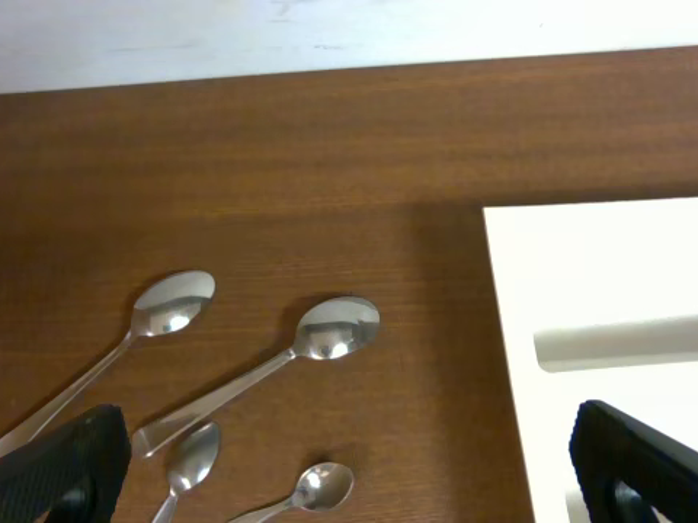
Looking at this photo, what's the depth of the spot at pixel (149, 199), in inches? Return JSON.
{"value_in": 15.3}
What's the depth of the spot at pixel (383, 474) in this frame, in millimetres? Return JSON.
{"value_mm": 303}
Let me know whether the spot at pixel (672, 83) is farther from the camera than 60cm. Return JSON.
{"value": false}
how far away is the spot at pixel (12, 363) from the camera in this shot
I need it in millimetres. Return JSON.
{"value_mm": 336}
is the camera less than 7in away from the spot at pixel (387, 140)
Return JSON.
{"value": false}
